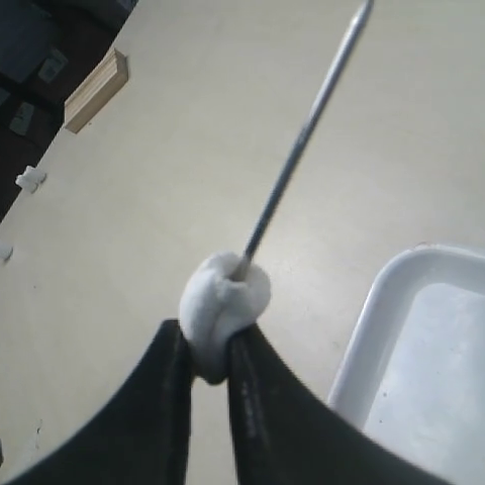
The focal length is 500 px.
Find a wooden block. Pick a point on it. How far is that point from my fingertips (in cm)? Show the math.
Where the fingertips would meet: at (210, 361), depth ≈ 12.0 cm
Wooden block: at (96, 90), depth ≈ 61.7 cm
Ahead = object depth - fingertip depth = 61.7 - 12.0 = 49.7 cm
Right of the fingertips ≈ -13.4 cm
Down from the fingertips ≈ -19.6 cm
Straight-line distance = √(ahead² + right² + down²) = √(49.7² + (-13.4)² + (-19.6)²) = 55.1 cm
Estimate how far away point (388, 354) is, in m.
0.25
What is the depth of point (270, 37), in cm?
44.3
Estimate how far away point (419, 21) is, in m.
0.33
